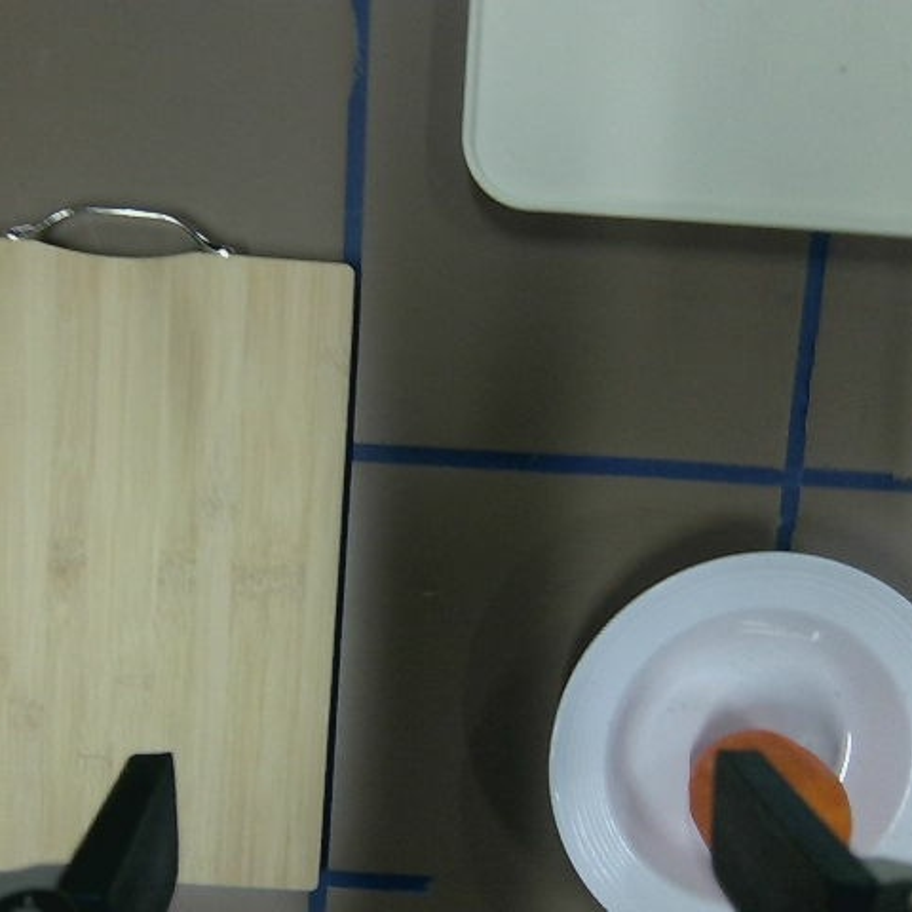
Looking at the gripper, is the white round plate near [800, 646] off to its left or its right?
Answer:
right
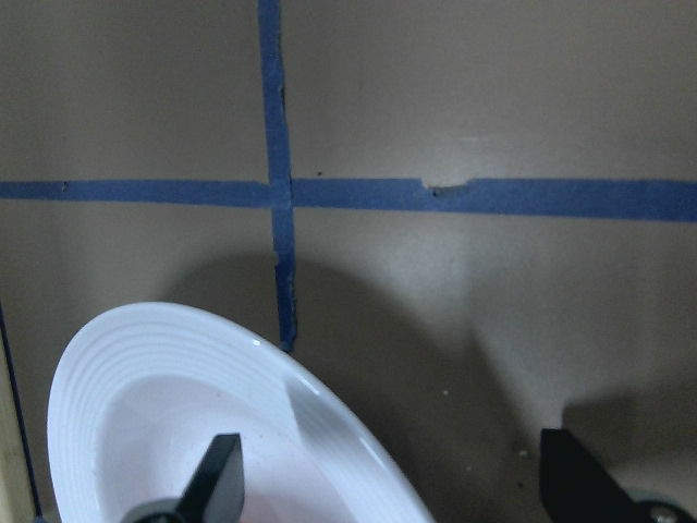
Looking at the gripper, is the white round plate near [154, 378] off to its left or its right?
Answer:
left
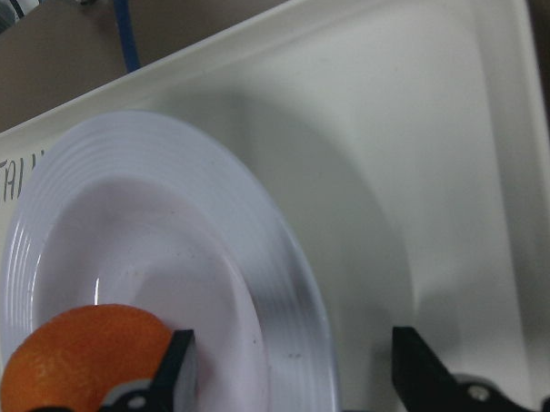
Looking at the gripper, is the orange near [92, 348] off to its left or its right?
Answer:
left
